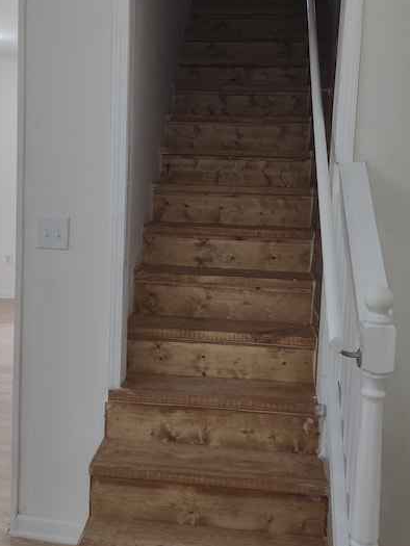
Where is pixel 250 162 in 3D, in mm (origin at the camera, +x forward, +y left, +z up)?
(3189, -224, 550)

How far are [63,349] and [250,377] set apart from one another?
0.72m

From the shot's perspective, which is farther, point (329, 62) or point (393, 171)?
point (329, 62)

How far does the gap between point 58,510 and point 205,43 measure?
9.12 feet

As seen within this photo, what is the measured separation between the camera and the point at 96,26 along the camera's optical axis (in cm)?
221

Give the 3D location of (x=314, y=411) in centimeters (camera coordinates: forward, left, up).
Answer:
(228, -38, -48)

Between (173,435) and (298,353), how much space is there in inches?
22.4

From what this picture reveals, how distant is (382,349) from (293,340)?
1.00m

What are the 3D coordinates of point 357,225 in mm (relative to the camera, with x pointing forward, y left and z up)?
(1874, -436, 139)

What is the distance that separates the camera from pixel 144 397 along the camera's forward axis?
2304mm

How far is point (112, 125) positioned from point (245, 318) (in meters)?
0.98

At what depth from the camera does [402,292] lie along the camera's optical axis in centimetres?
228

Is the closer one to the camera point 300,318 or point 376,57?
point 376,57

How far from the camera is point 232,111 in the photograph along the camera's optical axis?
3.56 m

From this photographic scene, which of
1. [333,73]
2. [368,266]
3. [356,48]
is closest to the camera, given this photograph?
[368,266]

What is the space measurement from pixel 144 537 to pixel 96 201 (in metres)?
1.13

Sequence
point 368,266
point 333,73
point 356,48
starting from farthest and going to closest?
point 333,73
point 356,48
point 368,266

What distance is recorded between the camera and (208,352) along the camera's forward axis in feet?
8.18

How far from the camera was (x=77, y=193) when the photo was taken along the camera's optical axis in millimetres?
2301

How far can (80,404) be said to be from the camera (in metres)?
2.41

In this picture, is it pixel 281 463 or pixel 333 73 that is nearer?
pixel 281 463

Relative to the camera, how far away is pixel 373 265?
1724 mm

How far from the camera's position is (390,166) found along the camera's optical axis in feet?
7.29
